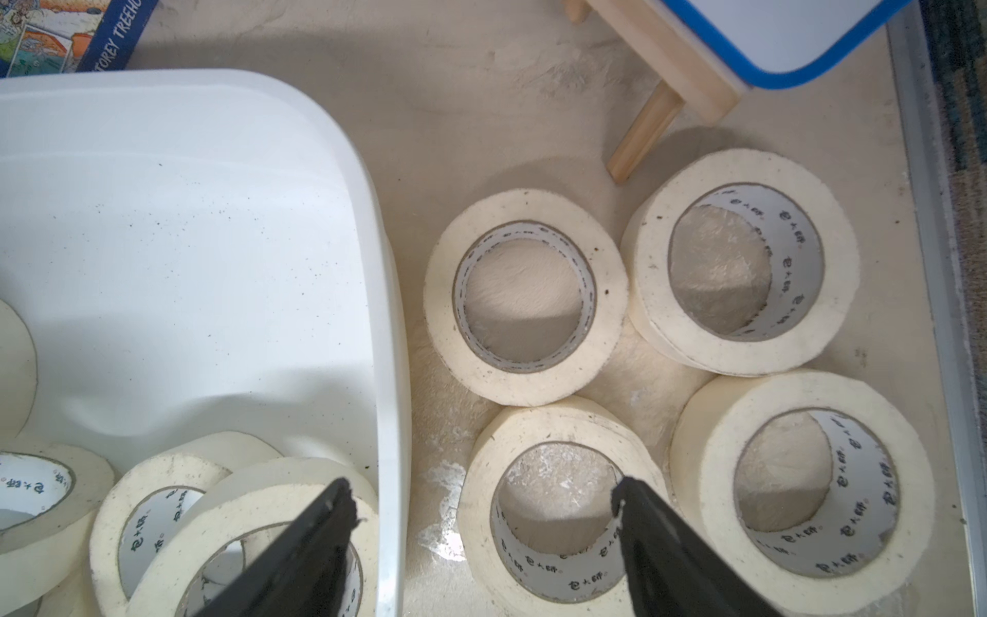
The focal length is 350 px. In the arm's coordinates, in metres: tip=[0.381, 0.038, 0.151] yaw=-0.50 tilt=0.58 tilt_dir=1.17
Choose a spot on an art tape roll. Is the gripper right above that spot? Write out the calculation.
Art tape roll: at (526, 213)
Going straight down, the gripper lands at: (501, 424)
Offset right in the image ≈ 0.014 m
Offset up in the image ≈ 0.112 m
Image right, in the arm's axes = (cos(yaw), sin(yaw)) = (cos(-0.50), sin(-0.50)) = (0.878, -0.479)
Image up, in the arm's axes = (-sin(yaw), cos(yaw)) = (0.479, 0.878)
Move = offset right × image right + offset up × image up = 0.014 × (0.878, -0.479) + 0.112 × (0.479, 0.878) = (0.066, 0.092) m
Target = tip + move = (0.381, 0.038) + (0.066, 0.092) = (0.447, 0.130) m
Length of the move = √(0.066² + 0.092²) = 0.113 m
Lined up (within 0.02 m)? 0.113 ≥ 0.02, so no
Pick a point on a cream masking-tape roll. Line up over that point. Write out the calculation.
Cream masking-tape roll: at (139, 519)
Going straight down, the gripper lands at: (501, 424)
Offset right in the image ≈ -0.223 m
Offset up in the image ≈ -0.060 m
Image right, in the arm's axes = (cos(yaw), sin(yaw)) = (cos(-0.50), sin(-0.50)) = (0.878, -0.479)
Image up, in the arm's axes = (-sin(yaw), cos(yaw)) = (0.479, 0.878)
Move = offset right × image right + offset up × image up = -0.223 × (0.878, -0.479) + (-0.060) × (0.479, 0.878) = (-0.225, 0.054) m
Target = tip + move = (0.381, 0.038) + (-0.225, 0.054) = (0.156, 0.092) m
Length of the move = √((-0.225)² + 0.054²) = 0.231 m
Lined up before the move (within 0.02 m)? 0.231 ≥ 0.02, so no
